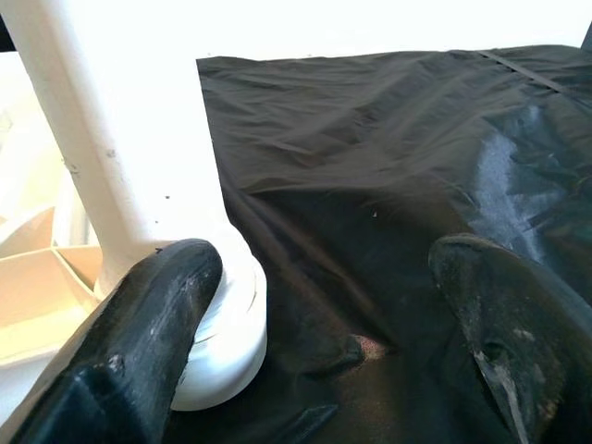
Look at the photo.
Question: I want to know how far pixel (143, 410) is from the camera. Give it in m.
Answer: 0.062

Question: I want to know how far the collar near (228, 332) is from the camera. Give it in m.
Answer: 0.106

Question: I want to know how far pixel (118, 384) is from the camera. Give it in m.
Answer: 0.058

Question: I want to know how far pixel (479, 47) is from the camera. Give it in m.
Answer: 0.597

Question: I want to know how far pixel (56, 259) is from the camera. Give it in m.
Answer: 0.195

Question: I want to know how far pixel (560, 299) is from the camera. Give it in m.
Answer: 0.063

